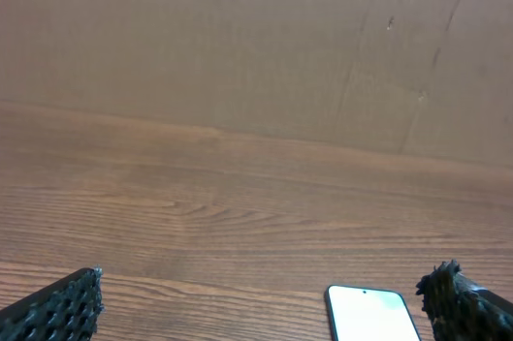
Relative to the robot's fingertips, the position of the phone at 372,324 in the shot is lower.
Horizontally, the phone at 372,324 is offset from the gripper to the right.
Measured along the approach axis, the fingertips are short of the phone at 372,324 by 4.9 in.
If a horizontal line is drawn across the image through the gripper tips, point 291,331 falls below it.
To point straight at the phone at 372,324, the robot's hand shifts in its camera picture down.
